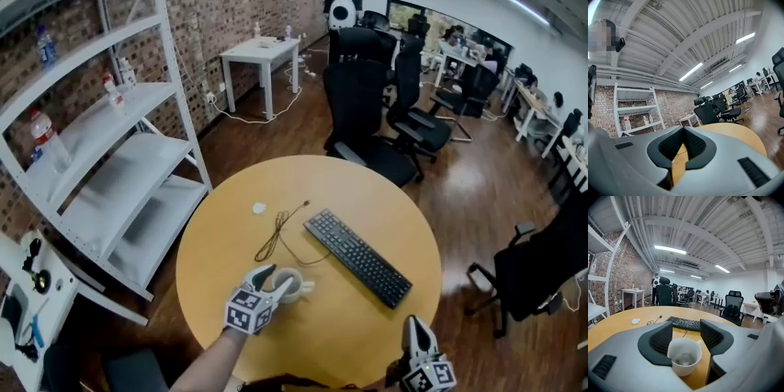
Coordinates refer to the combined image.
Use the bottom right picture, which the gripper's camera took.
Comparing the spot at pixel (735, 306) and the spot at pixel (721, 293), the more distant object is the spot at pixel (721, 293).
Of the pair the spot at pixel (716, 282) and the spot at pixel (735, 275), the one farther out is the spot at pixel (716, 282).
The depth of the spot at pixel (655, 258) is 3.2 meters.
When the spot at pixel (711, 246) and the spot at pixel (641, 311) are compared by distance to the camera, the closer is the spot at pixel (641, 311).
